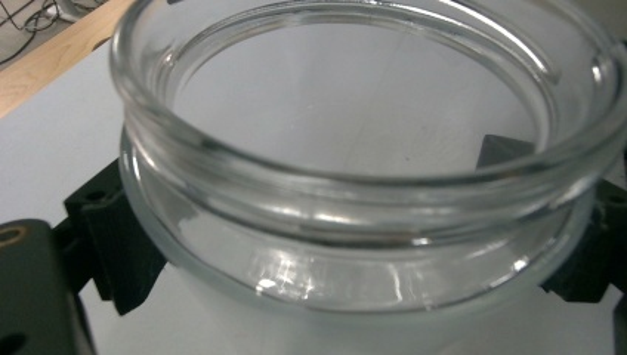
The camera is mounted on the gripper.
how far is pixel column 52, row 80 from pixel column 191, row 309 in real life
In centimeters, please. Return JSON. Answer: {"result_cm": 31.0}
the depth at pixel column 187, row 303? In centimeters, please. Return JSON. Answer: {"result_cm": 19.5}
Camera-to-pixel column 59, row 98 range? In centimeters, please. Return JSON. Answer: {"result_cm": 29.8}
